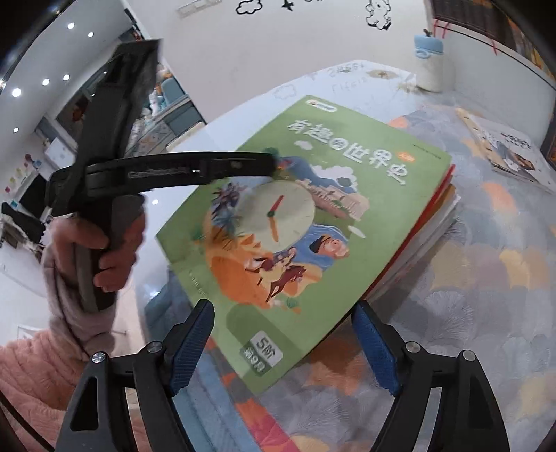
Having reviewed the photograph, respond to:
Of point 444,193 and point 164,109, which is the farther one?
point 164,109

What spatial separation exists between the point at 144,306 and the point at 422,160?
1.120ft

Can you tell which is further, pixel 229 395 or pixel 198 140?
pixel 198 140

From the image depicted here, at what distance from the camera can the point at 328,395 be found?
0.131 m

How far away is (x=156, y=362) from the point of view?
6.2cm

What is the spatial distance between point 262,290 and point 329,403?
0.104m

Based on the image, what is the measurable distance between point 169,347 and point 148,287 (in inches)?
8.70

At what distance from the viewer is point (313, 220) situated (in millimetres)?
135

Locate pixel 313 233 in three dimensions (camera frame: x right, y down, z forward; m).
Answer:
(0.020, -0.008, 0.132)

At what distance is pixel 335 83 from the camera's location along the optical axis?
37.8cm

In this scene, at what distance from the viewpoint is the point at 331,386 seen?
0.134m

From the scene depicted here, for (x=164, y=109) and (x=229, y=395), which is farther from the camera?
(x=164, y=109)

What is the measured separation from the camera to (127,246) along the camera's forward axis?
0.138 m

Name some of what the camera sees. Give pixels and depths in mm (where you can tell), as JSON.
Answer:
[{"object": "green book", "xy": [305, 223], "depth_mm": 136}, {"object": "stacked books", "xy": [427, 226], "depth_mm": 133}, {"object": "bench", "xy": [486, 313]}]

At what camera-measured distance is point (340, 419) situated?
0.118 metres

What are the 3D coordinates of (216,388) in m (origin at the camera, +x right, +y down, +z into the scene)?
(-0.058, 0.129, 0.157)

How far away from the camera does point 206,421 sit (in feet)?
0.466

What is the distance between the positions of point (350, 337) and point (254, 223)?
0.112 metres
